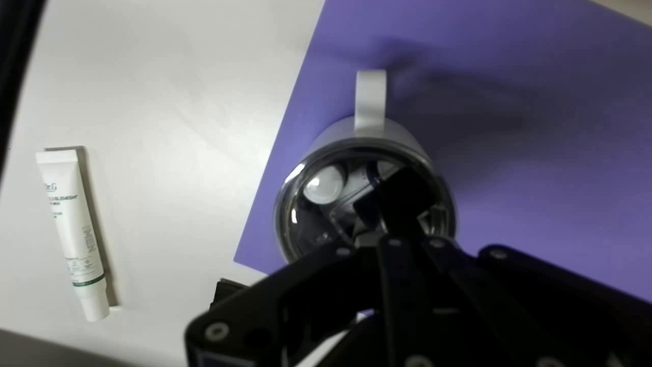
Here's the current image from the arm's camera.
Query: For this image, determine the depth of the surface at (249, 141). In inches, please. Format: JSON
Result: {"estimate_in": 10.7}
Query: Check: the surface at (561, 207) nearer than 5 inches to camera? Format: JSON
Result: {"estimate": false}
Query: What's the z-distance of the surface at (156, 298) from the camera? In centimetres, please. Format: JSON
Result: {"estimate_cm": 32.2}
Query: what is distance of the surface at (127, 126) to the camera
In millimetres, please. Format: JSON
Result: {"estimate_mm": 277}
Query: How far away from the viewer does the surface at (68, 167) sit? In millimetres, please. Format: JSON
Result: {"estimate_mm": 283}
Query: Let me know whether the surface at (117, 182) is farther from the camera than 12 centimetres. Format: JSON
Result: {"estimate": true}
